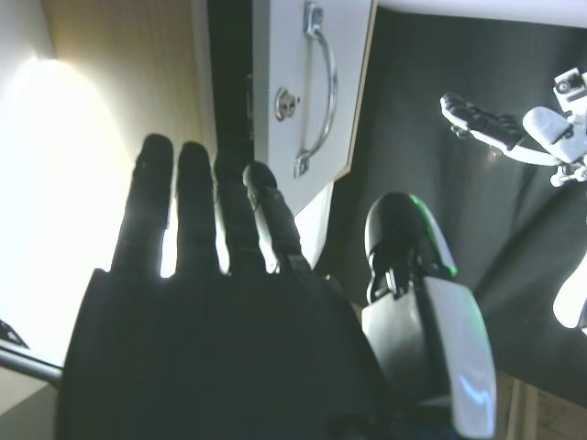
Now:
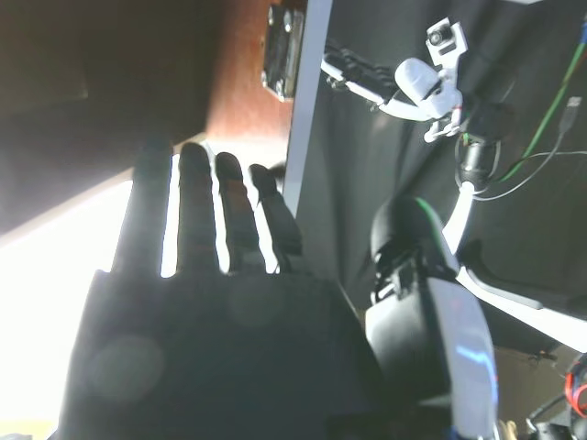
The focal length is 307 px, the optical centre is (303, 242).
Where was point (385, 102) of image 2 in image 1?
[509, 148]
